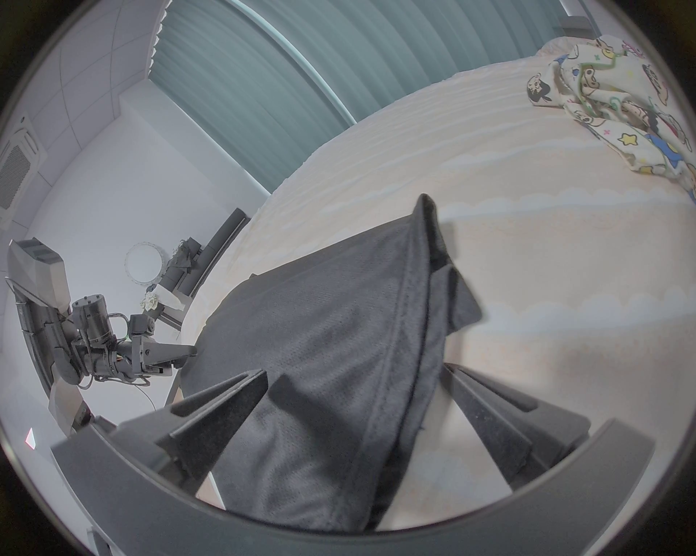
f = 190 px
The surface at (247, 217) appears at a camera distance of 2117 mm.
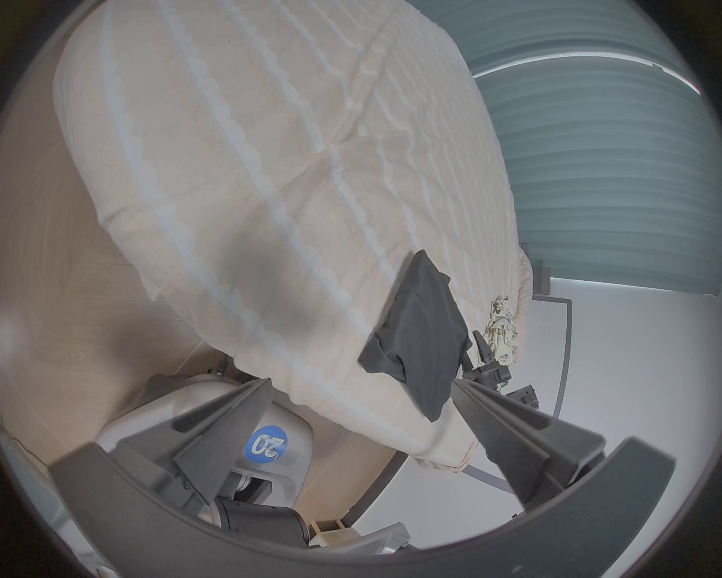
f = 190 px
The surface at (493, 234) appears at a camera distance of 602 mm.
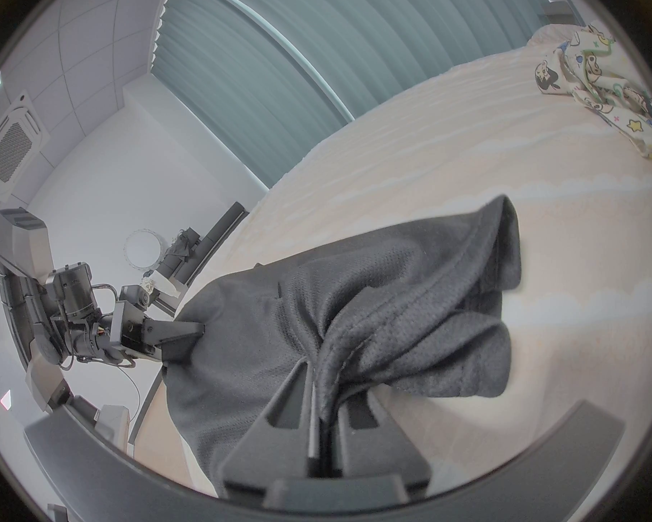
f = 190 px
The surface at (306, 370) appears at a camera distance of 75 mm.
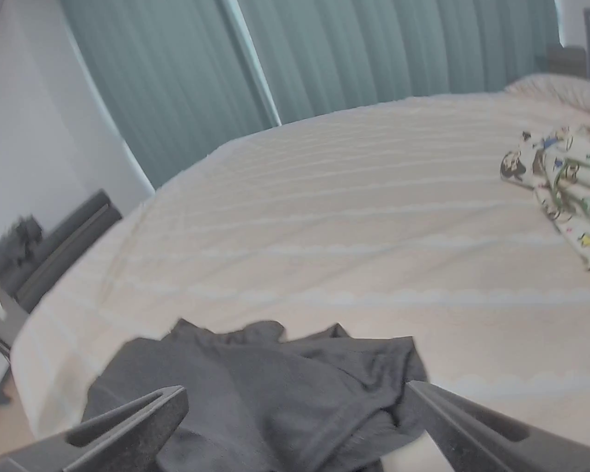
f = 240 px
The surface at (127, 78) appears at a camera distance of 1556 mm.
